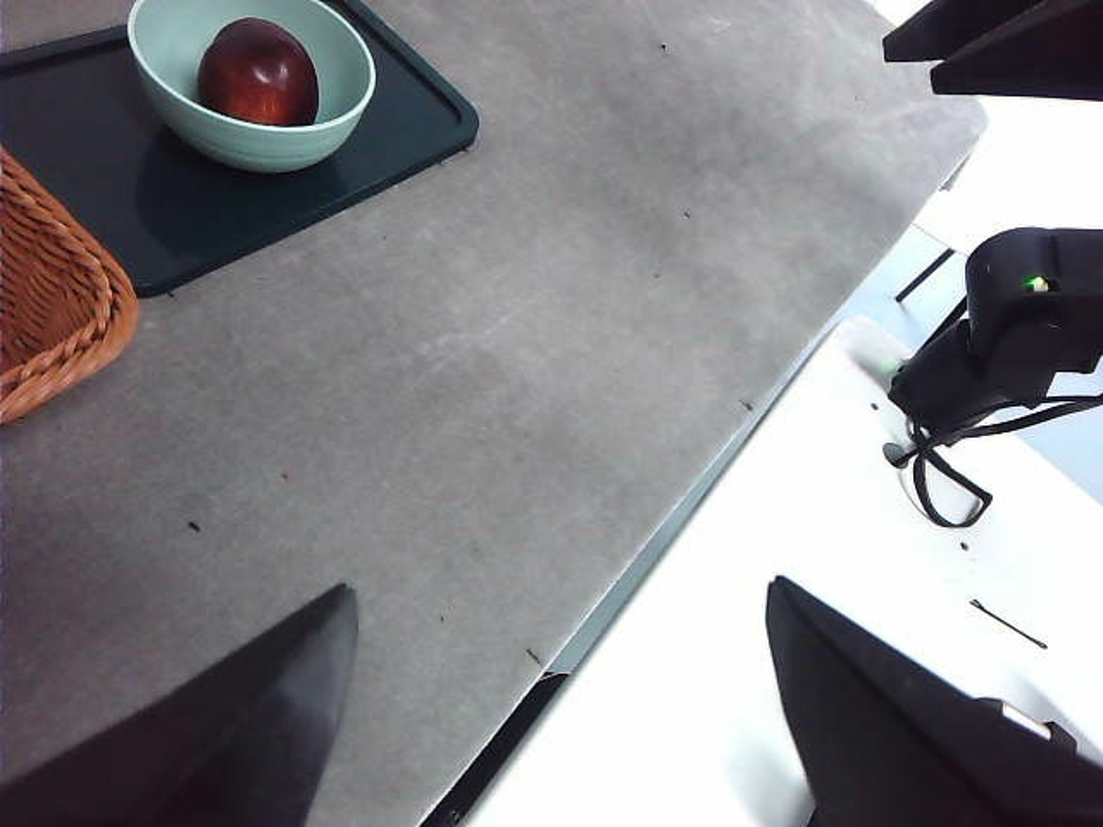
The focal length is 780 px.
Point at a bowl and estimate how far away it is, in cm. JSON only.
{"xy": [347, 95], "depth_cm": 44.7}
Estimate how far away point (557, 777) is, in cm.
34.1
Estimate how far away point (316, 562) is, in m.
0.35
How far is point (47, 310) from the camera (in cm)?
32.2
